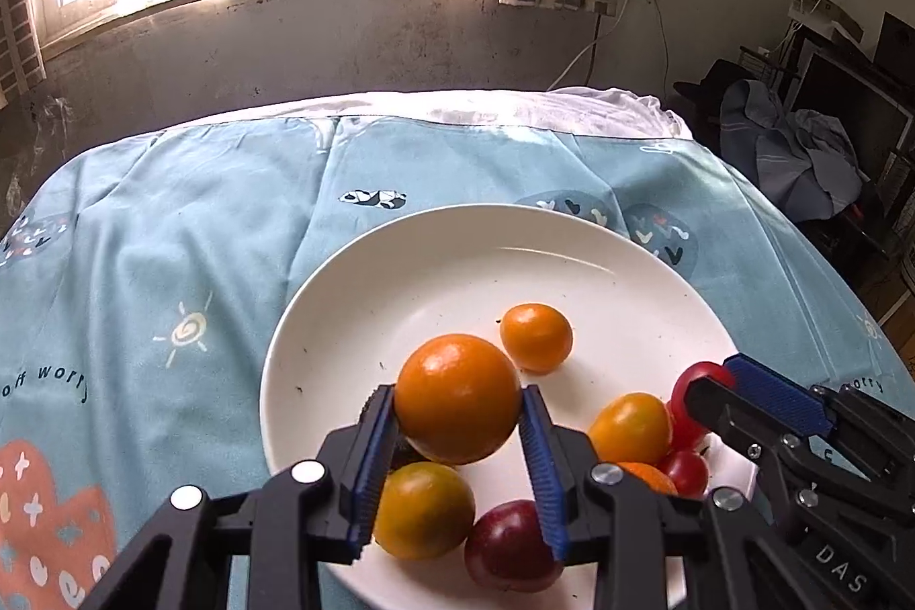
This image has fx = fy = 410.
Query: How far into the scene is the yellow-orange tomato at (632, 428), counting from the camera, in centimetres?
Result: Depth: 16.3 cm.
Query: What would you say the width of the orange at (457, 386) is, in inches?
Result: That'd be about 1.4 in.
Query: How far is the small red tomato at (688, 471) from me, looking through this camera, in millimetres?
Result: It's 152 mm away.
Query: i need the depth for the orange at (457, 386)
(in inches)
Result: About 4.2 in from the camera.
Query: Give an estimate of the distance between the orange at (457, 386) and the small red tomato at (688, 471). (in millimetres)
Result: I get 128 mm.
